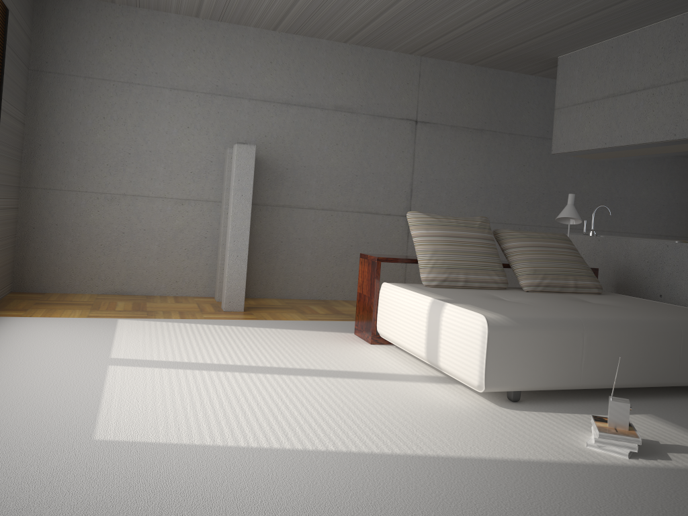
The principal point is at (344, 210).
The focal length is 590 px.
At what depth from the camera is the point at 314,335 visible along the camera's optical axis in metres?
5.04

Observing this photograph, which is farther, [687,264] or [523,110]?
[523,110]

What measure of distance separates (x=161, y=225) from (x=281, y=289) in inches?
61.4

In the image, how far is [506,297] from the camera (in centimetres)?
445

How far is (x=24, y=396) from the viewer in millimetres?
3006

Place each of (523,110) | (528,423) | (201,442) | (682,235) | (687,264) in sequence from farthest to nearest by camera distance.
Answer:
(682,235) → (523,110) → (687,264) → (528,423) → (201,442)

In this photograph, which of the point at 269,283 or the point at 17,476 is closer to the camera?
the point at 17,476

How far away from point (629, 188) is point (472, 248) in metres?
5.00

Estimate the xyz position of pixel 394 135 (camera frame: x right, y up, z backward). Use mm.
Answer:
(631, 947, -7488)

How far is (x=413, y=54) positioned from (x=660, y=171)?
4.31 metres

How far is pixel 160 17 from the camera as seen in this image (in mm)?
6569

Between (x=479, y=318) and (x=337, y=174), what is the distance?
406 cm

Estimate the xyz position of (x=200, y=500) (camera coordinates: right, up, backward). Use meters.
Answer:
(-0.50, -1.01, -2.07)

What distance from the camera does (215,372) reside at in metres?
3.70

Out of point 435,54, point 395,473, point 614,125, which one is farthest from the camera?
point 435,54

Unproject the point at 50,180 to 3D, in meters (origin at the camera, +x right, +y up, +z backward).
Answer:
(-3.09, 0.32, -6.24)

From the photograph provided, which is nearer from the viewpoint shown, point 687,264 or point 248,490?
point 248,490

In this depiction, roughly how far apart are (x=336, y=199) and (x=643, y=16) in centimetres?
376

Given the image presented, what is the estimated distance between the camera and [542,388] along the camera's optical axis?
3.50 meters

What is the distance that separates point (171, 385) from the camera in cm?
336

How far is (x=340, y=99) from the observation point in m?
7.25

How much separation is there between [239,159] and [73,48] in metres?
2.22

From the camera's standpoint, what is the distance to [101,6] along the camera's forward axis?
638cm
